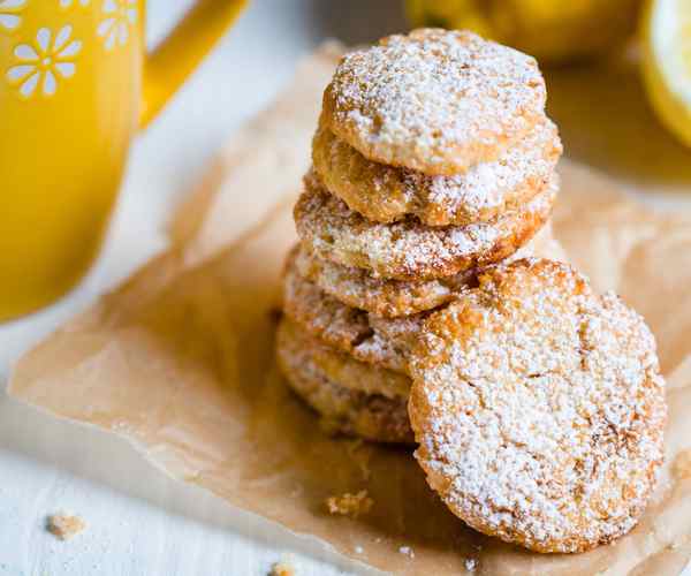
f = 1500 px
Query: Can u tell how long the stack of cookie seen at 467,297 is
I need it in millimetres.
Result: I make the stack of cookie seen at 467,297 about 109 millimetres.
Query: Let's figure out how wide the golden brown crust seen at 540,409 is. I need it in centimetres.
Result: My estimate is 5.9 centimetres.
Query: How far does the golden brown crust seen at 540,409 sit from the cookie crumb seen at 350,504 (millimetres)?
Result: About 46 millimetres, straight-line.
